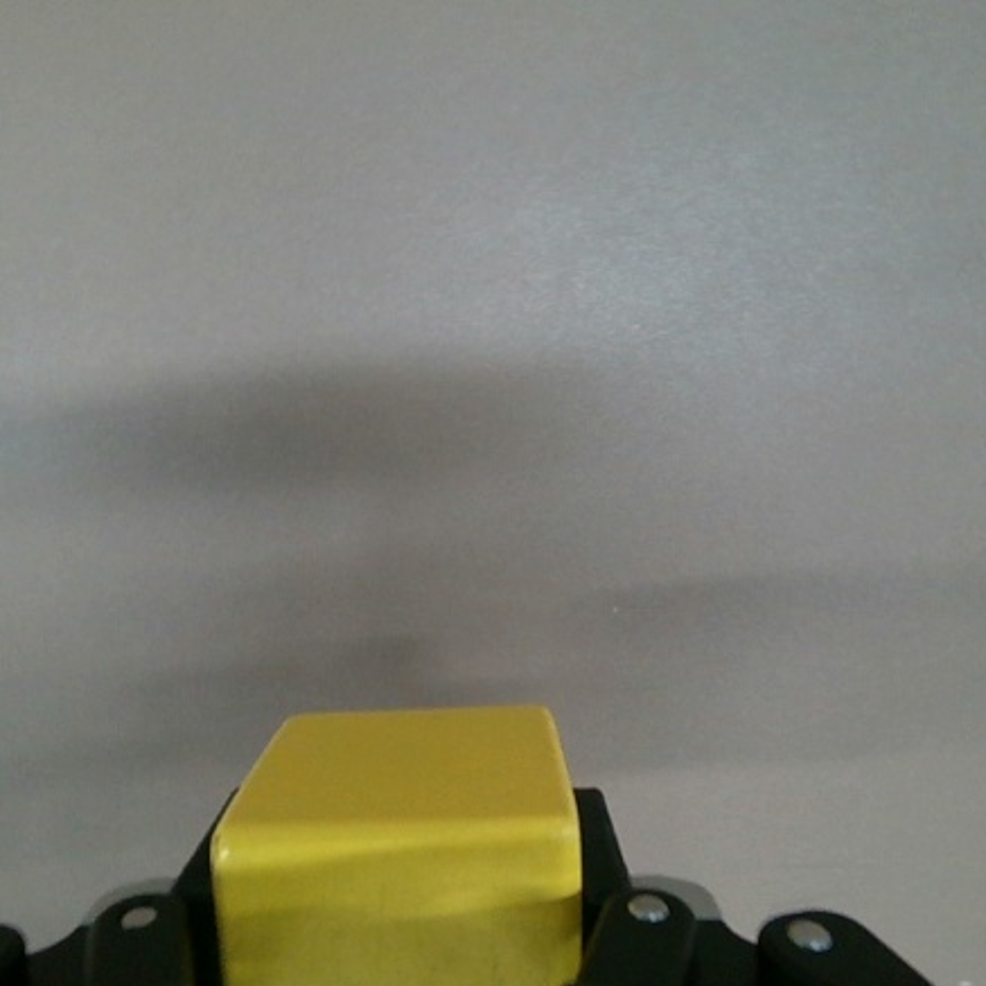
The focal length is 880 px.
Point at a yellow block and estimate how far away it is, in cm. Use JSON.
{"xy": [395, 847], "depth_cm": 12.0}
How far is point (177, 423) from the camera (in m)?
0.222
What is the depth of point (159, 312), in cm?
21.8
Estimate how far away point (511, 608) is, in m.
0.228
